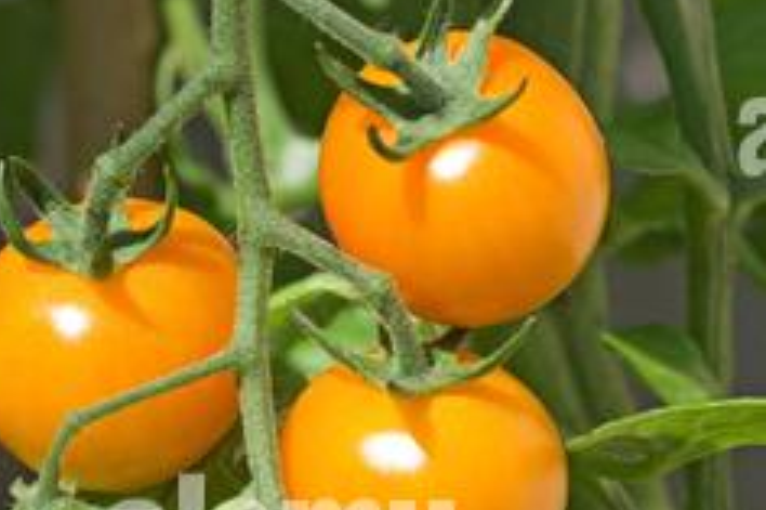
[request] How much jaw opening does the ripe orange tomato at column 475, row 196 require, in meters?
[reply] 0.032 metres
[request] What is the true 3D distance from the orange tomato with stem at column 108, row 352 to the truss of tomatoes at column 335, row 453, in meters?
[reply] 0.028 metres
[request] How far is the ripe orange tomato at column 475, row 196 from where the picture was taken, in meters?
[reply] 0.443 metres
